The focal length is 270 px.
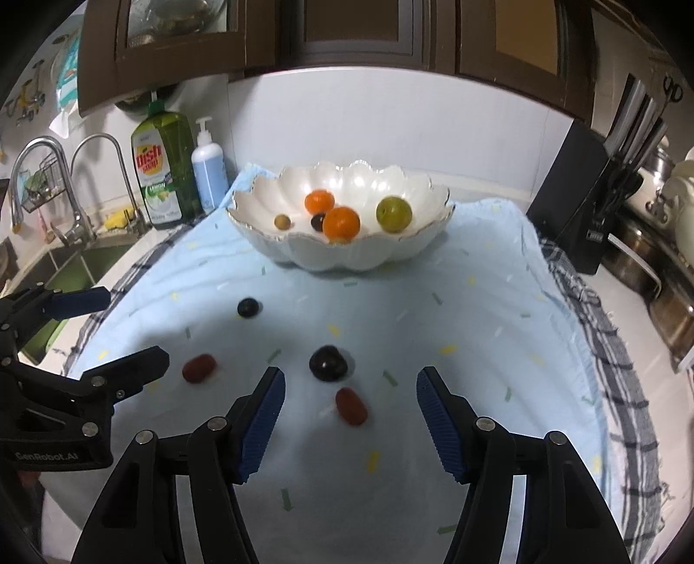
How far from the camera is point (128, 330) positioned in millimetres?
216

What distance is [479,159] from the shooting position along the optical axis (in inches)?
15.76

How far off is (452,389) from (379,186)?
33.5 centimetres

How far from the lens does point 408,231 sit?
33.9 cm

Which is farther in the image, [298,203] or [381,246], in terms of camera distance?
[298,203]

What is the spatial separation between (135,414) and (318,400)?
0.525 feet

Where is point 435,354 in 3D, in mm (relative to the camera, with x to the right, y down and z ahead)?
(70, 46, 209)

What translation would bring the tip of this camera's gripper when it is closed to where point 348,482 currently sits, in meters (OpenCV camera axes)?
(-0.003, 0.077, 0.008)

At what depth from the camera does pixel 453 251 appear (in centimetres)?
32.7

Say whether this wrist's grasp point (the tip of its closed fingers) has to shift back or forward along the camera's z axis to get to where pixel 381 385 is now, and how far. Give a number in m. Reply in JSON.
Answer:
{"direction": "forward", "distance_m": 0.060}

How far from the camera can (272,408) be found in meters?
0.098

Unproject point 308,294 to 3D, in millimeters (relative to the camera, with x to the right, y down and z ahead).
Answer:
(-42, -4, 265)

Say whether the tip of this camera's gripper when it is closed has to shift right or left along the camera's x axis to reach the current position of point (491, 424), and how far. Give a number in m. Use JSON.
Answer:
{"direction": "right", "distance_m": 0.045}

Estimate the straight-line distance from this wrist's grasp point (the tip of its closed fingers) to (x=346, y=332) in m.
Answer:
0.099

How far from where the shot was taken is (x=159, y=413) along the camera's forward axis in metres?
0.159

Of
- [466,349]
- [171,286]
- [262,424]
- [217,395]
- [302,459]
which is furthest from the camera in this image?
[171,286]

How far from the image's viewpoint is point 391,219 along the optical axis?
32.8 cm

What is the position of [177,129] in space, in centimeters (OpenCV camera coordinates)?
(-29.3, -28.5, 31.2)

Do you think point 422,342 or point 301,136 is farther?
point 301,136

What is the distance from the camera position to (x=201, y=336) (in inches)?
8.73

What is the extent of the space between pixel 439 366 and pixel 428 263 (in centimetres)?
14.4

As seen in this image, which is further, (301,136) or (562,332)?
(301,136)

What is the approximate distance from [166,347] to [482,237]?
42.4cm

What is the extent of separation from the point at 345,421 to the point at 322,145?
1.417 feet

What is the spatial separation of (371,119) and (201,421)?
0.471 meters

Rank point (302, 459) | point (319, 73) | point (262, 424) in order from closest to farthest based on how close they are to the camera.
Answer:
point (262, 424) < point (302, 459) < point (319, 73)

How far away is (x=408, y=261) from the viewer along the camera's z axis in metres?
0.307
